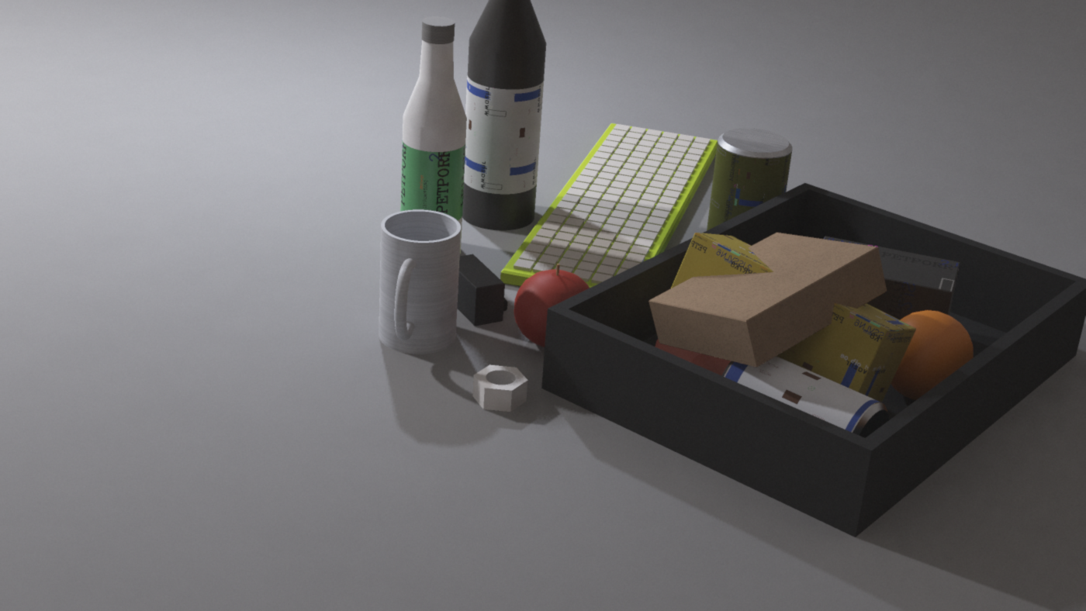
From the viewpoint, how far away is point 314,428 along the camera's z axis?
124.7cm

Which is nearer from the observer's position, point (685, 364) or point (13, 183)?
point (685, 364)

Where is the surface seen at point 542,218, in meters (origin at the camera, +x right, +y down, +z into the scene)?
(0.000, -0.088, 1.605)

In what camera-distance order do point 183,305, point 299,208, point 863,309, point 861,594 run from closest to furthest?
point 861,594
point 863,309
point 183,305
point 299,208

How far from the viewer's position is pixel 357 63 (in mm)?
2037

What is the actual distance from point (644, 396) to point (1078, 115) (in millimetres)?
1044

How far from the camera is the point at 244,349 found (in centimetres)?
135.2

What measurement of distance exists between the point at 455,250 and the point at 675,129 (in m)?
0.624

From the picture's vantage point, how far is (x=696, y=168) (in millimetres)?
1753

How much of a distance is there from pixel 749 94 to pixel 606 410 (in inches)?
33.51

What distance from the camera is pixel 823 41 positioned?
2.258 m

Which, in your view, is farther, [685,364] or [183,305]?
[183,305]

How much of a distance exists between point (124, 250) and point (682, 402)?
23.24 inches

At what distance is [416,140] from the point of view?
1.473 m

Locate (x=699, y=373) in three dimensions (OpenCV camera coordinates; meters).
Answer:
(0.119, 0.052, 1.212)

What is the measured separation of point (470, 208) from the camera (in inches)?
63.27

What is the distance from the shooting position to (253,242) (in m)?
1.542
